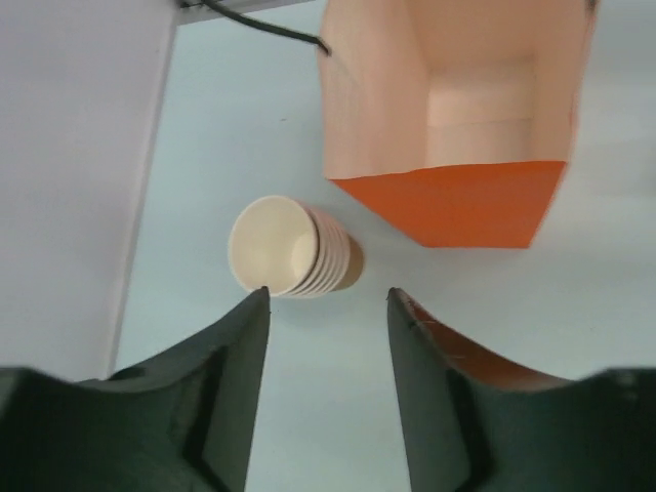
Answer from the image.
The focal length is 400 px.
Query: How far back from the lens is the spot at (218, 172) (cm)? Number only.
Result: 57.6
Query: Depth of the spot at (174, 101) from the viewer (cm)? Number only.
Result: 63.3
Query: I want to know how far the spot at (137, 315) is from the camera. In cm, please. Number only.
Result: 61.1
